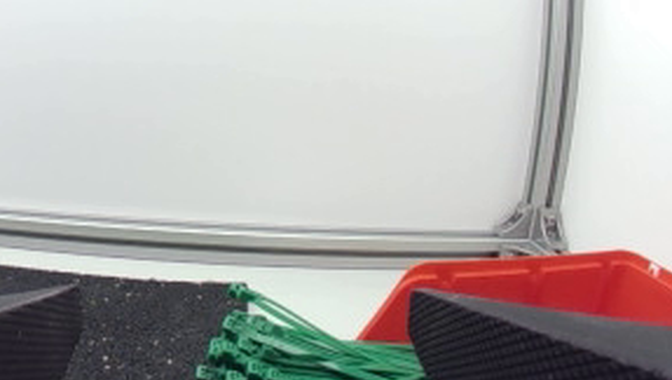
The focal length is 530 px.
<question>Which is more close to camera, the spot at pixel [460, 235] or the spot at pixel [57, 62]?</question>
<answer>The spot at pixel [57, 62] is nearer the lens.</answer>
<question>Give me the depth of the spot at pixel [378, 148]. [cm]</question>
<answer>Estimated at 64.4 cm.</answer>
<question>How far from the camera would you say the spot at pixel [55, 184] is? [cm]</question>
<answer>Maybe 59.3 cm.</answer>
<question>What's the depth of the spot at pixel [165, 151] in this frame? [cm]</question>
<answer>The depth is 60.4 cm.</answer>
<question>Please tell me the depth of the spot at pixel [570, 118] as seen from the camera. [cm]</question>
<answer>I'd say 62.3 cm.</answer>
